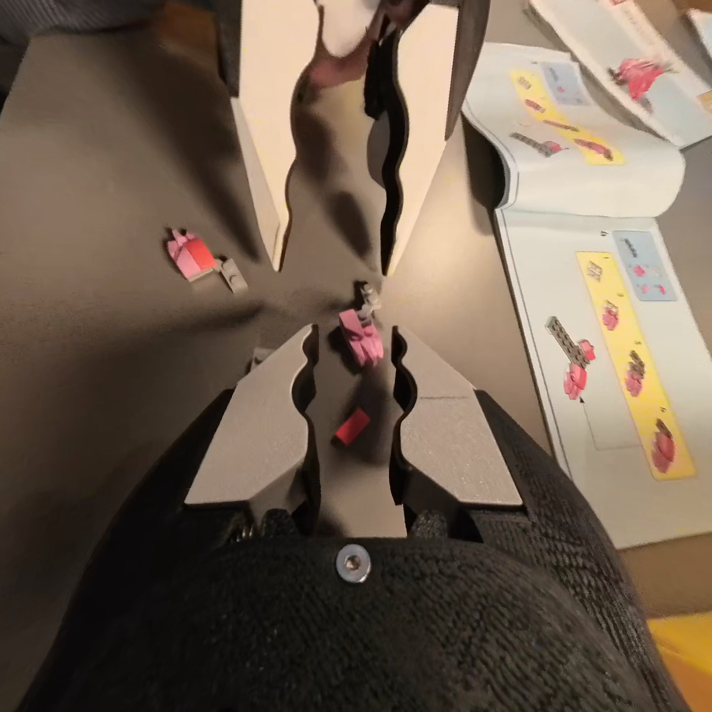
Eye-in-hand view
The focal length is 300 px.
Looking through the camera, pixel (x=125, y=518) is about 61 mm away.
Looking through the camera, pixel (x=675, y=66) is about 292 mm away.
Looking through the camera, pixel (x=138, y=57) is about 192 mm away.
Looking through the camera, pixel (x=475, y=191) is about 203 mm away.
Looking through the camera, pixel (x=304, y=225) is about 174 mm away.
